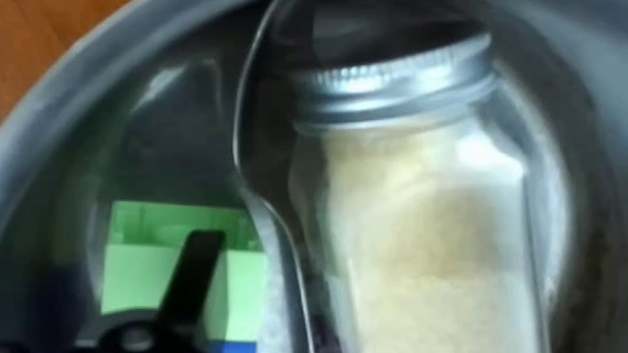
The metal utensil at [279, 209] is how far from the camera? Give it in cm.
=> Somewhere near 18.4 centimeters.
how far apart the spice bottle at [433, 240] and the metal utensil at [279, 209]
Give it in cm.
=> About 4.0 centimeters.
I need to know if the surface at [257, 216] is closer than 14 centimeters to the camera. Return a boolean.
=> False
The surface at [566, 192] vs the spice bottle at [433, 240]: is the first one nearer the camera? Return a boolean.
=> False
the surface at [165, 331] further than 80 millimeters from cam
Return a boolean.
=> True
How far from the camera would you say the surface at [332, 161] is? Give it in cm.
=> It's roughly 16.3 centimeters from the lens.
